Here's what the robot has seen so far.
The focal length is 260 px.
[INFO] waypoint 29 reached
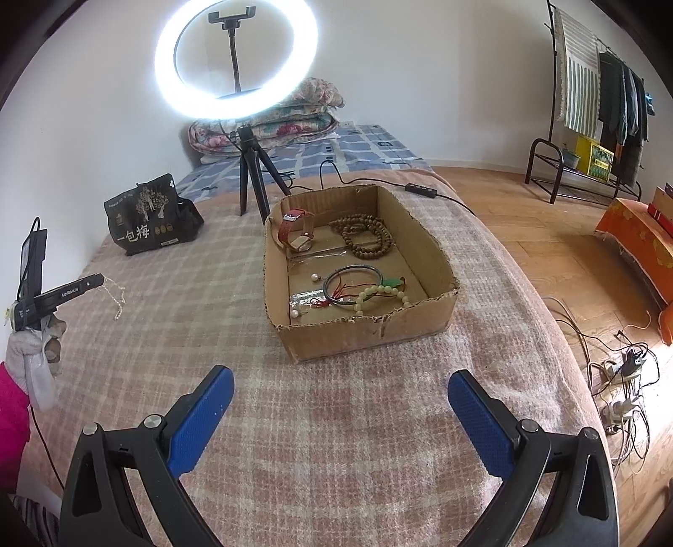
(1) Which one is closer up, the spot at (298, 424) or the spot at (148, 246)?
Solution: The spot at (298, 424).
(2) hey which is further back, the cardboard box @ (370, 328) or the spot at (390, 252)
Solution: The spot at (390, 252).
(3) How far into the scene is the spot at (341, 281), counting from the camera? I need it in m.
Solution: Around 0.313 metres.
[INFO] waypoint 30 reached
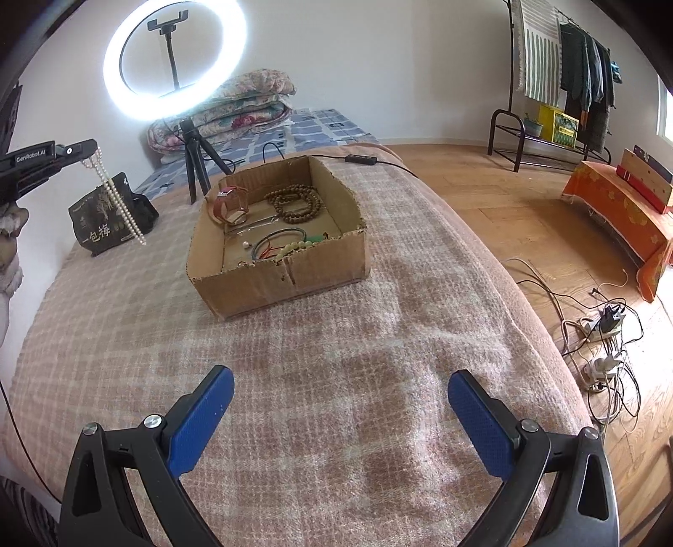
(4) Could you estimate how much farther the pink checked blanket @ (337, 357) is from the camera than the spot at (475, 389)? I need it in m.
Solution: Around 0.116 metres.
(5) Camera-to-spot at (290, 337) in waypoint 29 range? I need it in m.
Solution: Around 0.200 metres.
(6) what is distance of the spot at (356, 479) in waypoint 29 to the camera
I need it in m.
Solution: Around 0.161 metres.
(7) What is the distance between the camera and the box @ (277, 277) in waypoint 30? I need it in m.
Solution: Around 0.213 metres.
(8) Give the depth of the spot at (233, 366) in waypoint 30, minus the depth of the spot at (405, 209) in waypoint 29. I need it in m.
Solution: -0.104 metres.
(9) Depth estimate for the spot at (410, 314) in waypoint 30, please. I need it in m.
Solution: Around 0.233 metres.
